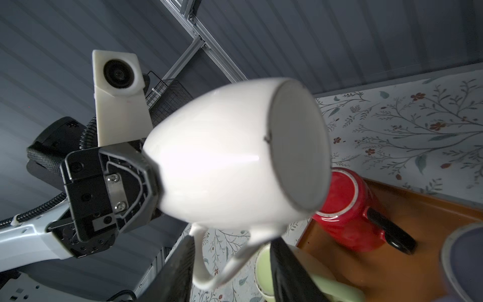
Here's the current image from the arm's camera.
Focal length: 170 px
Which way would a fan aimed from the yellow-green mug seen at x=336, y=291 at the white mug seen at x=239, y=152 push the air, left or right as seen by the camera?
Left.
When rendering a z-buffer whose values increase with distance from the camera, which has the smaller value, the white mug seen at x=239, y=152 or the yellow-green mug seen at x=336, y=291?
The white mug.
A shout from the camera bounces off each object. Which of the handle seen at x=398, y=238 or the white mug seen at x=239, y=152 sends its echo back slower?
The handle.
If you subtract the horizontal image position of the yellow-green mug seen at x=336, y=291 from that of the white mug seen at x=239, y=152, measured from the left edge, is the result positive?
No.
